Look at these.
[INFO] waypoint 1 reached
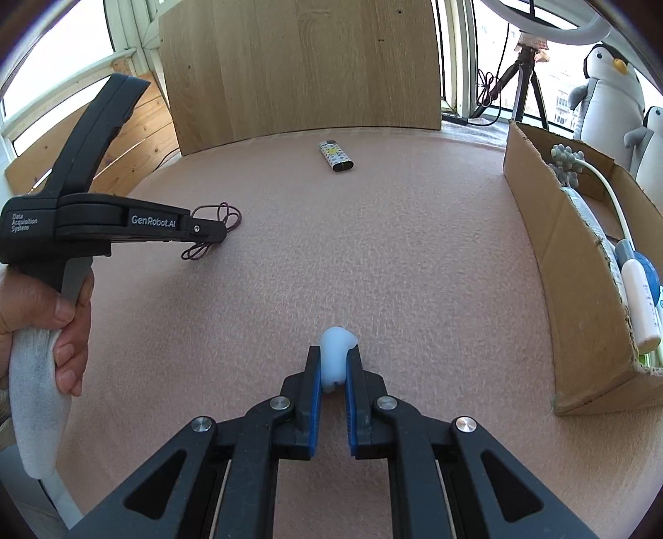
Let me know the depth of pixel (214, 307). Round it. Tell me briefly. About 6 inches from the camera.
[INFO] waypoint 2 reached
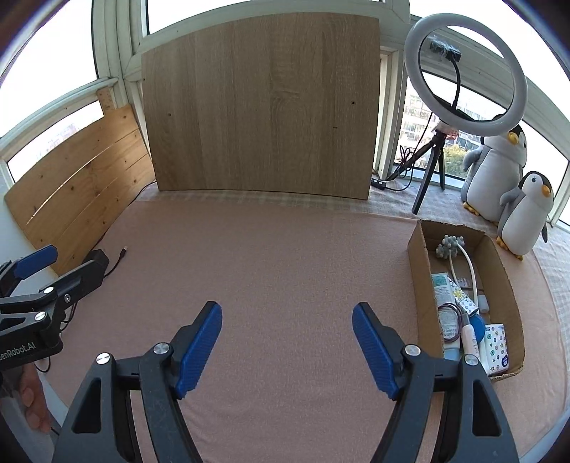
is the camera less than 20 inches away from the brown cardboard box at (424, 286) yes
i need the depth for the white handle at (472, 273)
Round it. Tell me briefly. The depth is 9 inches.
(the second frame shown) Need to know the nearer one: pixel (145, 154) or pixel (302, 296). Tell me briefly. Pixel (302, 296) sits closer.
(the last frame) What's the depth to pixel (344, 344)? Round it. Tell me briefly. It's 9 inches away.
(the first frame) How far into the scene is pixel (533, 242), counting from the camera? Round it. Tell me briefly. It's roughly 5 inches from the lens.
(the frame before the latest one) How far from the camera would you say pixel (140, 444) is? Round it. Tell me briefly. That's 4 inches.
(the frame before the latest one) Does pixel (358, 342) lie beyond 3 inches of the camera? yes
